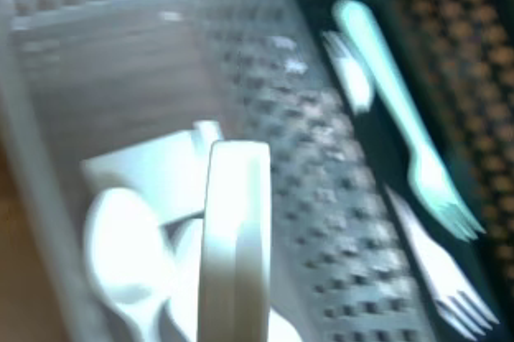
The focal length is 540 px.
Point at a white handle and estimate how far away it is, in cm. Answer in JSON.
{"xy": [355, 18], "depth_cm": 31.6}
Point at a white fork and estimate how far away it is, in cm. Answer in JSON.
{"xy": [427, 175], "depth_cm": 31.0}
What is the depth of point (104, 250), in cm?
26.6
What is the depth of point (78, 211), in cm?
27.2
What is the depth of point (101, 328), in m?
0.264
